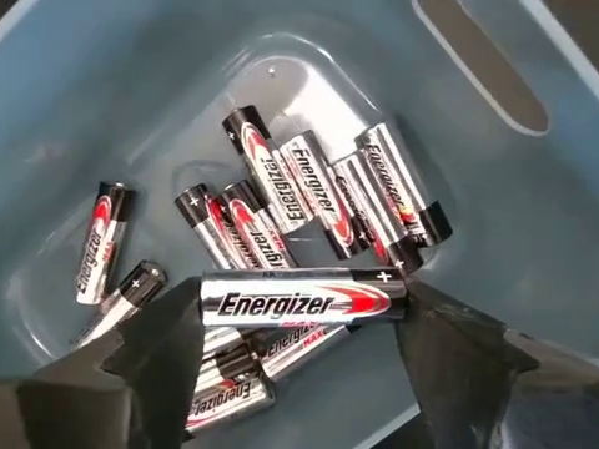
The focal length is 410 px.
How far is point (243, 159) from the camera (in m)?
0.144
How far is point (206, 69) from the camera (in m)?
0.140
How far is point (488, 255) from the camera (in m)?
0.149
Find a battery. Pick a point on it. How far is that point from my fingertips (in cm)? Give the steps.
Where the fingertips would meet: pixel (292, 296), depth ≈ 10.9 cm
Battery: pixel (381, 141), depth ≈ 13.4 cm
Forward = object depth - fingertip depth = 13.4 - 10.9 = 2.5 cm
Right of the fingertips ≈ 3.2 cm
Down from the fingertips ≈ -4.7 cm
Total distance = sqrt(forward^2 + right^2 + down^2) = sqrt(2.5^2 + 3.2^2 + (-4.7)^2) = 6.2 cm
